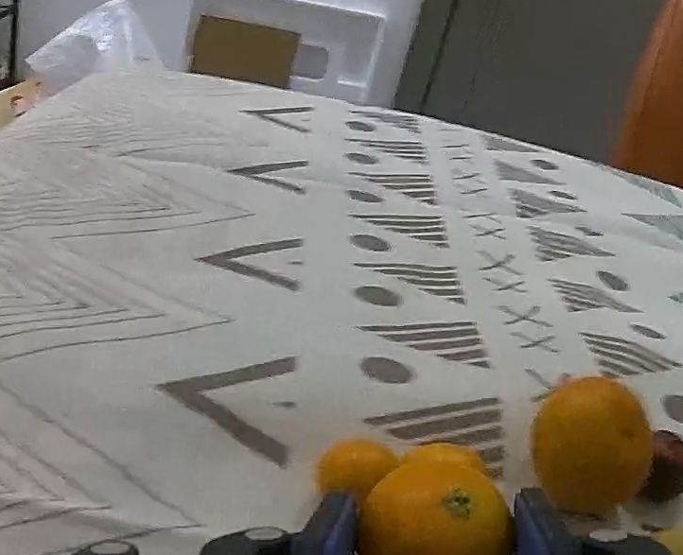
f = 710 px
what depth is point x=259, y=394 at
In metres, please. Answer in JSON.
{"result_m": 0.221}
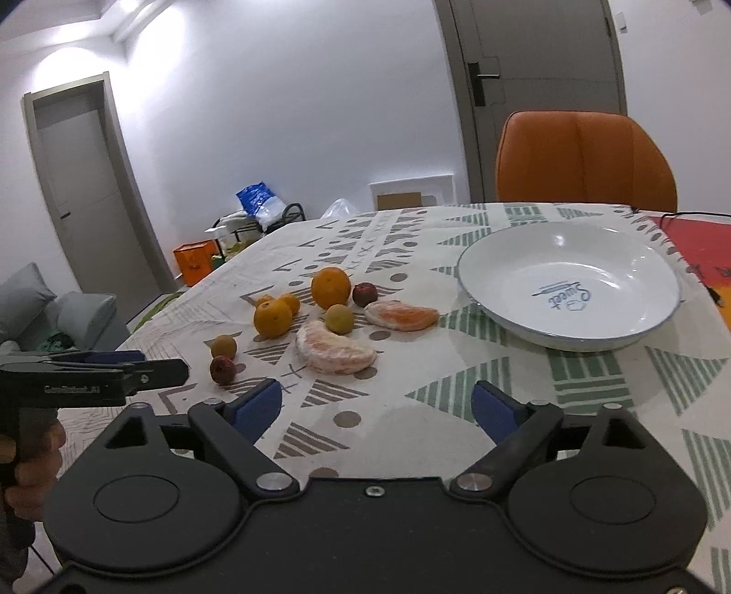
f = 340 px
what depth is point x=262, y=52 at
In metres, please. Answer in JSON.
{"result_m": 1.527}
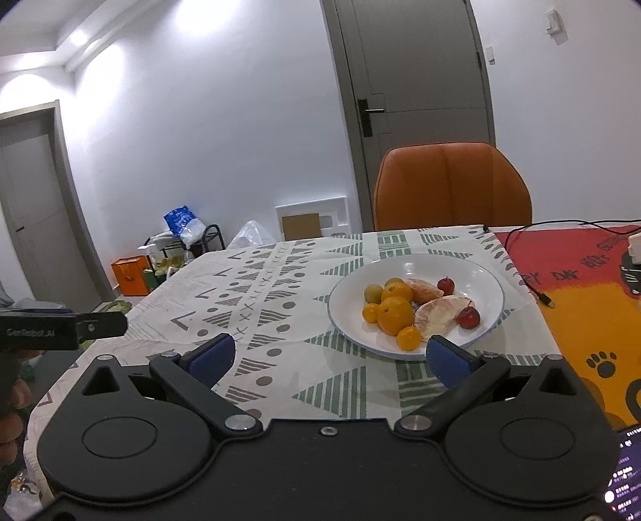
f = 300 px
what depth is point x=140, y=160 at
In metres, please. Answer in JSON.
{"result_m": 1.910}
